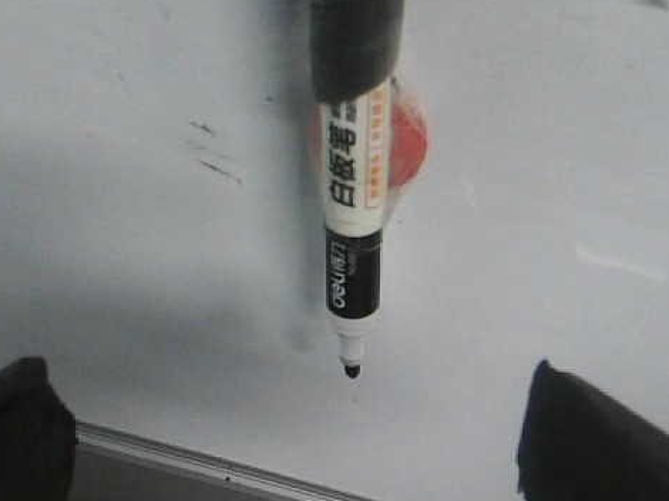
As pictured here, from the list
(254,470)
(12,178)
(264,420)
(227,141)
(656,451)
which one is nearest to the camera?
(656,451)

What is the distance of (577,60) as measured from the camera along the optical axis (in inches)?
6.66

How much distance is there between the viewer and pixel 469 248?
20.9 cm

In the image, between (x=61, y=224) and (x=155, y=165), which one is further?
(x=61, y=224)

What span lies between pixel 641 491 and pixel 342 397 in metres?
0.19

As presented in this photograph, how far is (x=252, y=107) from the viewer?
0.610 feet

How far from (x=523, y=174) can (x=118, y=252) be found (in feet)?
0.43

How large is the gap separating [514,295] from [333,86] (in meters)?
0.10

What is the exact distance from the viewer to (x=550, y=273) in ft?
0.69

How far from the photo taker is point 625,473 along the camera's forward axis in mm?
81

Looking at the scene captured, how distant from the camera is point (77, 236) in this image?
0.23 m

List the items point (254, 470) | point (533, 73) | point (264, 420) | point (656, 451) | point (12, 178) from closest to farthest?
point (656, 451) < point (533, 73) < point (12, 178) < point (264, 420) < point (254, 470)

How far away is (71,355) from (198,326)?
61mm

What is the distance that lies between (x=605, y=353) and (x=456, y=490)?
0.316 ft

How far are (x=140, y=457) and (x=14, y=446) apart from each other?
239 millimetres

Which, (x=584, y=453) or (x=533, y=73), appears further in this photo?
(x=533, y=73)

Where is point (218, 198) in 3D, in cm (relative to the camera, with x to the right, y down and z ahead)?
(-3.5, -1.6, 21.0)

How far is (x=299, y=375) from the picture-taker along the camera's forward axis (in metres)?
0.26

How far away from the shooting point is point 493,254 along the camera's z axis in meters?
0.21

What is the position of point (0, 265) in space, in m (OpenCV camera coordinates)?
(-0.120, 0.005, 0.247)

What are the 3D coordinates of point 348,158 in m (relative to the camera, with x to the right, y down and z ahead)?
(0.003, -0.021, 0.157)

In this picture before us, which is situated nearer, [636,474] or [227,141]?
[636,474]

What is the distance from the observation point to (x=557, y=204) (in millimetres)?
194
